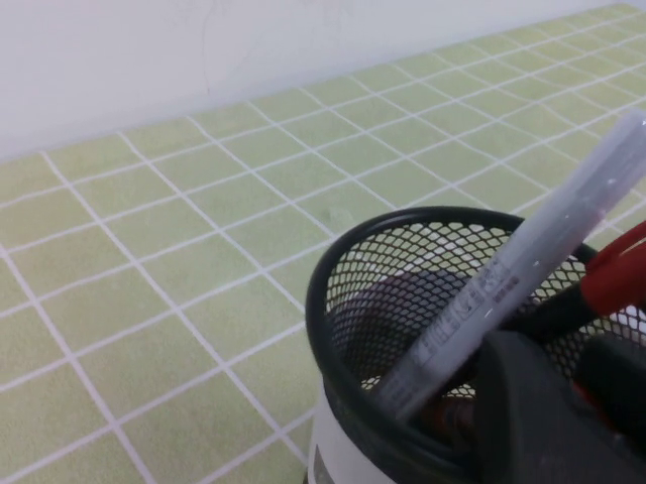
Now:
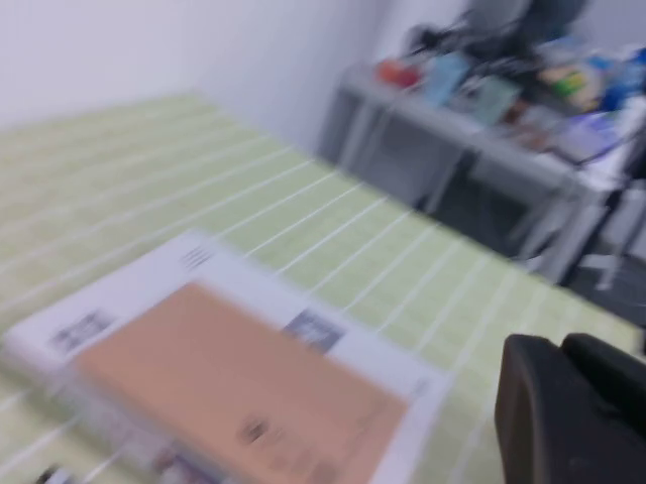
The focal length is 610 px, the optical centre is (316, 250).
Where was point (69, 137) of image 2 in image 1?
[524, 49]
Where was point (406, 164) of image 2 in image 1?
out of view
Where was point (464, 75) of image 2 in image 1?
out of view
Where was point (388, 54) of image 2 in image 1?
out of view
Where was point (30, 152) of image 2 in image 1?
[490, 67]
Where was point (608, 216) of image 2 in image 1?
out of view
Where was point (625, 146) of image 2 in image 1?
out of view
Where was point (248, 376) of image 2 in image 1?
out of view
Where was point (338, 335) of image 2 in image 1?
out of view
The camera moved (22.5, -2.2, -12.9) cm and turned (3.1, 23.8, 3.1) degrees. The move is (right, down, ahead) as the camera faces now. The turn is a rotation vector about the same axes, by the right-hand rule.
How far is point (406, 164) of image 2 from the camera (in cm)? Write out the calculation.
Match in image 1: out of view, so can't triangulate
Estimated depth ≈ 206.5 cm
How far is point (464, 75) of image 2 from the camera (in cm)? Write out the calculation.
Match in image 1: out of view, so can't triangulate
Estimated depth ≈ 156.6 cm
